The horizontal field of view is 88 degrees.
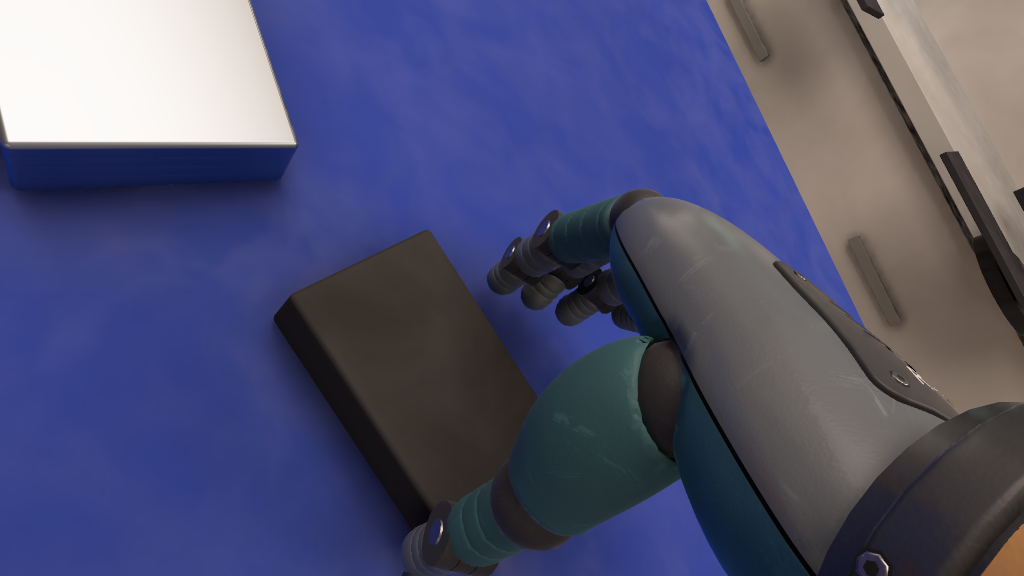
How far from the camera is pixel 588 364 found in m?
0.10

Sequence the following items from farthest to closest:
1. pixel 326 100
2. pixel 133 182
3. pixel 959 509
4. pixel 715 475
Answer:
pixel 326 100, pixel 133 182, pixel 715 475, pixel 959 509

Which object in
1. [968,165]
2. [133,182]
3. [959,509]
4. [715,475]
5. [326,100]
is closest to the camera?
[959,509]

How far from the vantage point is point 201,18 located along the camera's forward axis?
6.92 inches

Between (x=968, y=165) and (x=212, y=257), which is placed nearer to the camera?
(x=212, y=257)

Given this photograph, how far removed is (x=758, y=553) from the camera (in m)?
0.07

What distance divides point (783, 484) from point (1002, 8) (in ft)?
12.19

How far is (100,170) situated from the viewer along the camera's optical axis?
0.15 meters

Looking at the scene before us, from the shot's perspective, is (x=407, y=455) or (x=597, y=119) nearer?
(x=407, y=455)

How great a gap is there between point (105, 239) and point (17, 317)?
0.03 metres

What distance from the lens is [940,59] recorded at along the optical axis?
179.4 cm

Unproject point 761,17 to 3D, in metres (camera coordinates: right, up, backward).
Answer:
(0.787, 0.853, -1.683)

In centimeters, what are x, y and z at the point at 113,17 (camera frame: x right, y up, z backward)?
(-11.9, 8.1, -15.9)

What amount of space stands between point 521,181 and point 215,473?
0.19m

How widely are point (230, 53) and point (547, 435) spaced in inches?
6.44

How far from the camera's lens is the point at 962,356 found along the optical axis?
1461 mm

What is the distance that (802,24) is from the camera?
5.258ft

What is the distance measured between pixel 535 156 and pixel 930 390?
23.1 cm

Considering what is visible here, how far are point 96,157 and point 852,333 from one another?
188 millimetres

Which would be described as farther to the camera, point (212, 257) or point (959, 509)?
point (212, 257)

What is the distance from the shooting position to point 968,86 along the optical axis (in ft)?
8.97

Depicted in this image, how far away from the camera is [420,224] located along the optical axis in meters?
0.23

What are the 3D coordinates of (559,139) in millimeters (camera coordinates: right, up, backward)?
(27, 86, -309)
